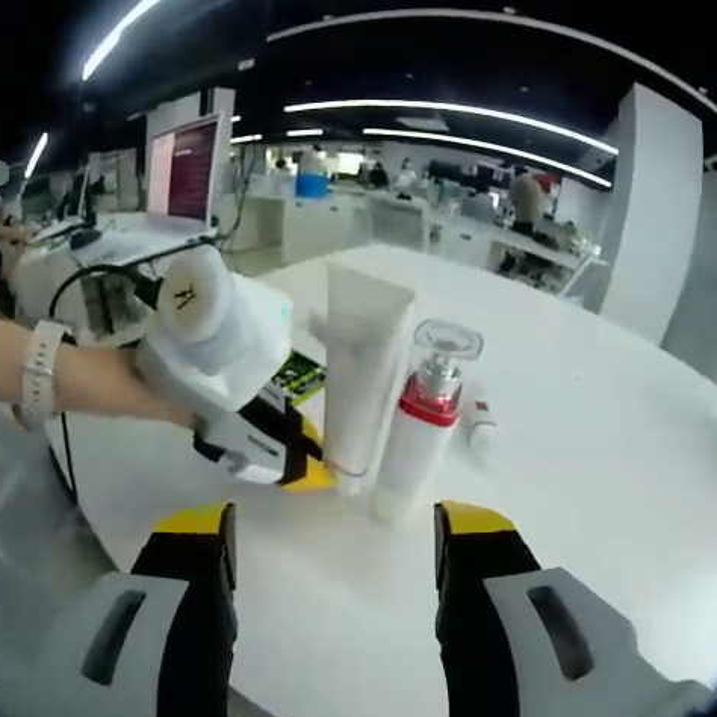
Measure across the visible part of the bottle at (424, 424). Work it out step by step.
True size ≈ 3.7 cm
Edges: (393, 414), (451, 433)
Size in pixels = sqrt((451 - 393)^2 + (433 - 414)^2) = 61 px
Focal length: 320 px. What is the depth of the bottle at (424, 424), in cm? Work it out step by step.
Distance = focal length * true size / size in pixels = 320 * 3.7 / 61 = 19.4 cm
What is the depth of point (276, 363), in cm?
15.8
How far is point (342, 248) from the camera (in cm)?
258.1
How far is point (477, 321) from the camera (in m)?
0.616
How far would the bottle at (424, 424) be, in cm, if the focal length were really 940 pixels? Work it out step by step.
Distance = focal length * true size / size in pixels = 940 * 3.7 / 61 = 57.0 cm
